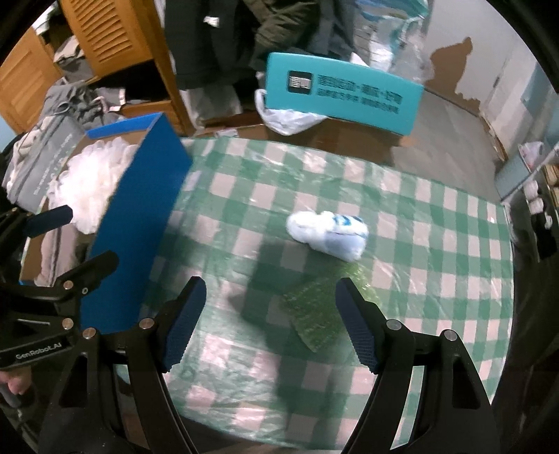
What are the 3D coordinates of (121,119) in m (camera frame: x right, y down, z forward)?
(-0.523, -0.371, 0.553)

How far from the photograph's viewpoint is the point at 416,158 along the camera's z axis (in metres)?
0.752

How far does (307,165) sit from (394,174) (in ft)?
0.441

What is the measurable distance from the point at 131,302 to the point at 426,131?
129.7 centimetres

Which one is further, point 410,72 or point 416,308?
point 410,72

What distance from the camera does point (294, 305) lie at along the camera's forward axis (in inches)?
9.49

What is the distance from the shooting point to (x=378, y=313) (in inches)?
3.12

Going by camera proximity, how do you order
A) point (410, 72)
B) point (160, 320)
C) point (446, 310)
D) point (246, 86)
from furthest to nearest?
1. point (246, 86)
2. point (410, 72)
3. point (446, 310)
4. point (160, 320)

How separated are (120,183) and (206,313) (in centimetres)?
17.7

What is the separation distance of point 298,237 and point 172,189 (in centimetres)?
19.1

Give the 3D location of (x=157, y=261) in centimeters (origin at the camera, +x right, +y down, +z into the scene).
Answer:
(-15.3, 4.7, 26.0)

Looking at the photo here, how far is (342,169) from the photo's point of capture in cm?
28.8

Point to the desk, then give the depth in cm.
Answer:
(437, 244), 24.9 cm

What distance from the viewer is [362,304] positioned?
86 millimetres

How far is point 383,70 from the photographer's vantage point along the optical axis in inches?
13.07

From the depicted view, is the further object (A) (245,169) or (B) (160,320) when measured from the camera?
(A) (245,169)

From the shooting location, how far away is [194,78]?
447 millimetres

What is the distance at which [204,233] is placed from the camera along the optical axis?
26.6cm
